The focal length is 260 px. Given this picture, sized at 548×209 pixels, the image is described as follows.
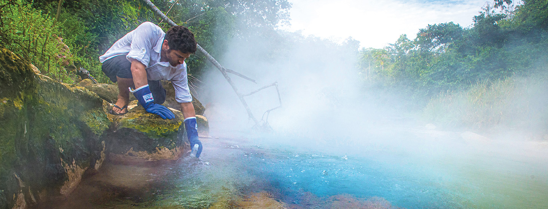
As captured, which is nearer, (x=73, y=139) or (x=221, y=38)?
(x=73, y=139)

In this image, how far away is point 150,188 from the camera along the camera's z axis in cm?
177

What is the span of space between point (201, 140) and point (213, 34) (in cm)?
639

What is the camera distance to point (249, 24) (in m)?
13.6

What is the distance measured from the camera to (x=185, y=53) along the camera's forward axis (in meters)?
2.31

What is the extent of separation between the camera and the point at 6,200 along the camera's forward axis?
1069 millimetres

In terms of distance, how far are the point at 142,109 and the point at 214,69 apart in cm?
852

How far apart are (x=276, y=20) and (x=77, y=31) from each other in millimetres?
12941

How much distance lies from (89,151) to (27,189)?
2.09 ft

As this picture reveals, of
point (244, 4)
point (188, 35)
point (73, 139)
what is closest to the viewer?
point (73, 139)

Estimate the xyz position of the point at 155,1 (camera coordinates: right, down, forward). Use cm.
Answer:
(-375, -326, 809)

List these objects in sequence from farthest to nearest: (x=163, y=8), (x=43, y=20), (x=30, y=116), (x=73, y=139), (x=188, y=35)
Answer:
(x=163, y=8) > (x=43, y=20) > (x=188, y=35) > (x=73, y=139) > (x=30, y=116)

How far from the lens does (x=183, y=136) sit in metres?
3.13

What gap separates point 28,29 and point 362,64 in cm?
2659

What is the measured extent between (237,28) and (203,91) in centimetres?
328

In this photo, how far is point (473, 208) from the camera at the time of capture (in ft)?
6.55

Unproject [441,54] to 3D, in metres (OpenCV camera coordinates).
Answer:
(8.71, -2.59, 13.35)

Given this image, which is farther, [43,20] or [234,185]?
[43,20]

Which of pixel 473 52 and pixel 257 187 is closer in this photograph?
pixel 257 187

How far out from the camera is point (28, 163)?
4.20ft

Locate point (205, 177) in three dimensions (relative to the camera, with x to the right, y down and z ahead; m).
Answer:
(-0.58, 0.61, 2.15)

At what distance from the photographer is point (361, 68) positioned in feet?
87.2

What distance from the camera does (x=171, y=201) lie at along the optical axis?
1.58m
